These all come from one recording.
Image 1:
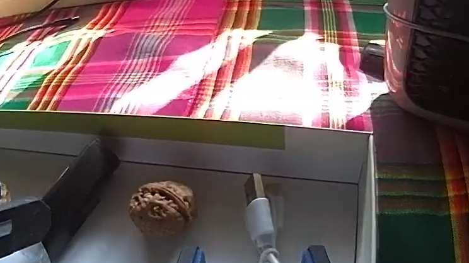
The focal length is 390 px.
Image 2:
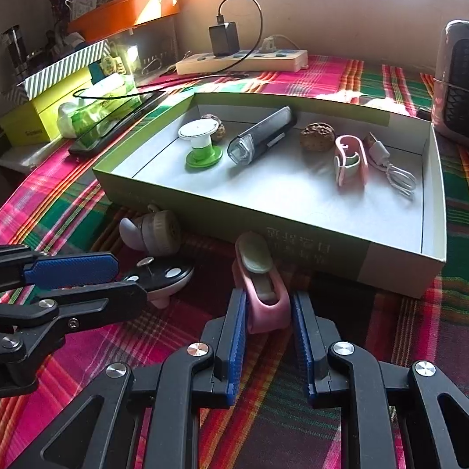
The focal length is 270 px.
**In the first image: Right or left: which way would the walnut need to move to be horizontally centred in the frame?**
right

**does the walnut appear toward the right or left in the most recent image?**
right

